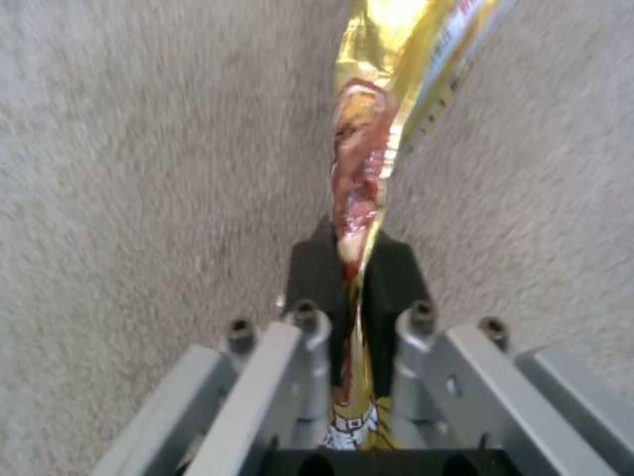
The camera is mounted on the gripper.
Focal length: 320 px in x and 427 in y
> What's the distance between the surface at (599, 79) and the surface at (156, 332)?
0.243 m
> How far does the surface at (156, 332) lie from the point of view of this shot?
0.163 m
> what is distance of the surface at (600, 328) to the camera
0.157 m
> What's the range from the camera to the surface at (537, 265)?
0.158 m
> What is the distance between the camera and the surface at (286, 99)?
0.168 m
> Depth reading at the surface at (196, 182)?
0.166 m
> Find the depth of the surface at (599, 79).
0.162 m
